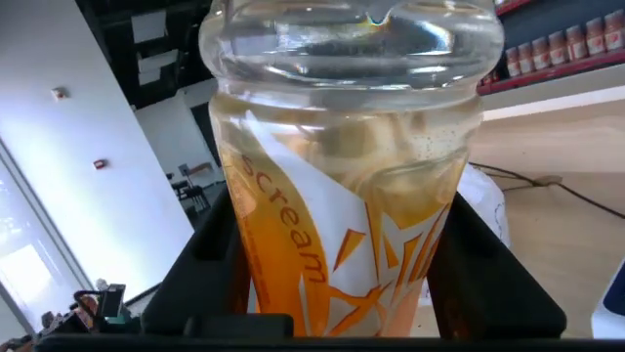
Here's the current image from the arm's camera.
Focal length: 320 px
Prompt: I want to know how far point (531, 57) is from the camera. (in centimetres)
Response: 184.4 centimetres.

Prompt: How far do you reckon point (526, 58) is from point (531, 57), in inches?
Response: 1.0 inches.

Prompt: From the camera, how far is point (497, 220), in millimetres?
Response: 433 millimetres.

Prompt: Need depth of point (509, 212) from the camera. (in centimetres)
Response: 57.3 centimetres.

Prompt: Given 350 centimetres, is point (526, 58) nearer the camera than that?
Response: Yep.

